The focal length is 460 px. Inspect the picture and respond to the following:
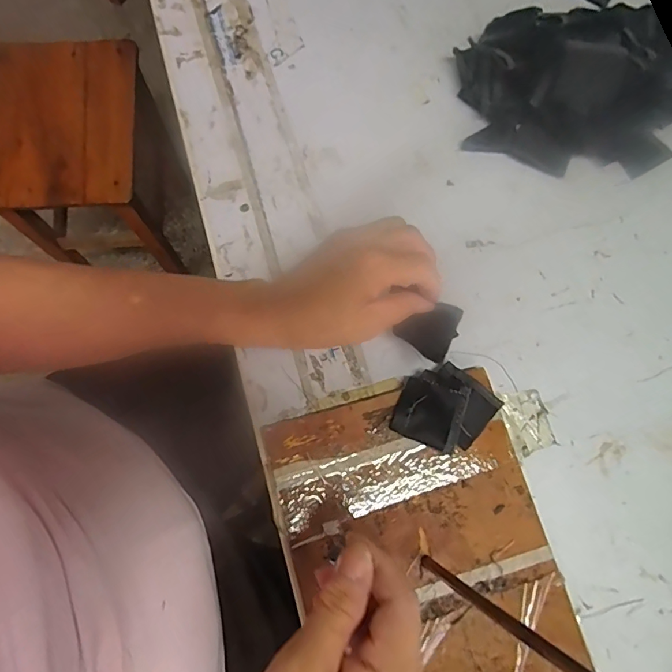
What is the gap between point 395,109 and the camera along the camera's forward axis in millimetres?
430

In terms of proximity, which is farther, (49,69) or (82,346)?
(49,69)

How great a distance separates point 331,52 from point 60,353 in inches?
14.42

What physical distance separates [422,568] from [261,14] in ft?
1.689

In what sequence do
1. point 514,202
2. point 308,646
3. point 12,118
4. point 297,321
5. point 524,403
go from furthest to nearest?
point 12,118
point 514,202
point 524,403
point 297,321
point 308,646

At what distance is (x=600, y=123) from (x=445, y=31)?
0.572 ft

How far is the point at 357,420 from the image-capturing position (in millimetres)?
346

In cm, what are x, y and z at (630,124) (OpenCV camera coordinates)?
(27.0, -19.4, 42.1)

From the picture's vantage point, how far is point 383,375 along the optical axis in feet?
1.204

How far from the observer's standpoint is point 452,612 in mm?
320

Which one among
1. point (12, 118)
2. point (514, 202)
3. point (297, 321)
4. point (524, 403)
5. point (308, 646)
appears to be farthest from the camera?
point (12, 118)

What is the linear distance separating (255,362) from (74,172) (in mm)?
589

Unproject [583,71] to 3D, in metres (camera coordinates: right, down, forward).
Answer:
(0.215, -0.229, 0.396)

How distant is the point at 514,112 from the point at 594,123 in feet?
0.235

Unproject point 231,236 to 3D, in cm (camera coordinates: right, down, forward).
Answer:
(-9.0, -8.5, 38.8)

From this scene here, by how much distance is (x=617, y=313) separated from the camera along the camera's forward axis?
394 millimetres

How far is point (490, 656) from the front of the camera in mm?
317

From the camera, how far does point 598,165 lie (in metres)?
0.422

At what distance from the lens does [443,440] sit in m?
0.336

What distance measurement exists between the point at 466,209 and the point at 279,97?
0.204m

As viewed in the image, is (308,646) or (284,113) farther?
(284,113)

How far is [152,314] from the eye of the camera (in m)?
0.282

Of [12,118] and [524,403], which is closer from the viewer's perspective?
[524,403]
